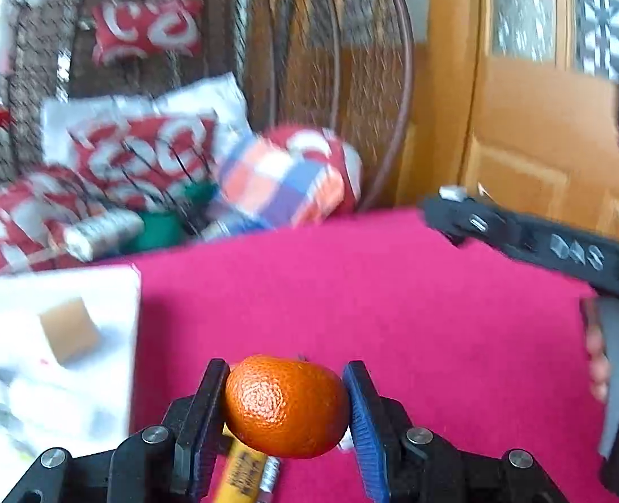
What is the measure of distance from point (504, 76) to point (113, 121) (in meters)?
0.896

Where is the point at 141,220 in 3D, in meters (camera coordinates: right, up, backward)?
(-0.267, 0.055, -0.513)

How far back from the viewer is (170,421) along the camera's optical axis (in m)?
0.079

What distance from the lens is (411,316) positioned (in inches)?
14.71

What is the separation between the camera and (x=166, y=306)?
34.4 centimetres

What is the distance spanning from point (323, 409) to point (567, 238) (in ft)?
0.348

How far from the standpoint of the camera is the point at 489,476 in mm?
61

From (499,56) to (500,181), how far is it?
0.271 metres

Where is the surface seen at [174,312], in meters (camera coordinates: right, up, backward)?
(-0.140, -0.061, -0.339)

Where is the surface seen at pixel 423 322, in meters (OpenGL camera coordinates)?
(0.126, -0.075, -0.364)

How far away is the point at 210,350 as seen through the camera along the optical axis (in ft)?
0.970

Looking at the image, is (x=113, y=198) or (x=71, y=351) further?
(x=113, y=198)

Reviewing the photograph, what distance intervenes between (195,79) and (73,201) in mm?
606

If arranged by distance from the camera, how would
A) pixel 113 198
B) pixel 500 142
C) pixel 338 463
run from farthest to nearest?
pixel 113 198 > pixel 500 142 > pixel 338 463

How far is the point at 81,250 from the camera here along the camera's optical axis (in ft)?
1.335

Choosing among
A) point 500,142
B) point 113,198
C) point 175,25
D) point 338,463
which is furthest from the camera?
point 175,25

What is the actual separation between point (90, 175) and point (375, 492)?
2.695ft

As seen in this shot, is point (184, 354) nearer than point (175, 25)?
Yes

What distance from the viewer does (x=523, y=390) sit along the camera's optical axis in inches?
10.84

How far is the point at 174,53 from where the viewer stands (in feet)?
2.730

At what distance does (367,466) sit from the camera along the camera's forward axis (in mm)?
74

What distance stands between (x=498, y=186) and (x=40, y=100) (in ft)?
3.644

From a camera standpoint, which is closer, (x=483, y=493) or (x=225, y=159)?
(x=483, y=493)
